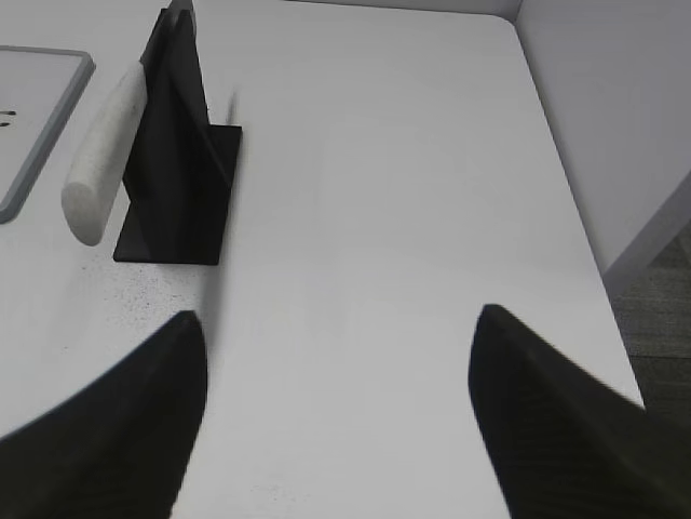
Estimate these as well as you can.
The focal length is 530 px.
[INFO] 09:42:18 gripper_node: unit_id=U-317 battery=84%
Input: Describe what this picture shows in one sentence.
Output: A white tabletop seen from above holds a black stand with a pale, rounded, elongated object against it, with part of a grey-edged white item at the left and two dark, blurry gripper fingers at the bottom.
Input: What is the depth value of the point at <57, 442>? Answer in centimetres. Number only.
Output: 7.0
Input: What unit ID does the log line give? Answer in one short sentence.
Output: The unit ID is U-317.
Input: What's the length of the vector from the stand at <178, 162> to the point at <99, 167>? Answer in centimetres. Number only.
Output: 12.5
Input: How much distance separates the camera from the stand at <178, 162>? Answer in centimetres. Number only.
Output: 38.8
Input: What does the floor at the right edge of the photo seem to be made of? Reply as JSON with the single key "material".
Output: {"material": "wood or wood-look planks"}
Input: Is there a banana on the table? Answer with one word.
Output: No
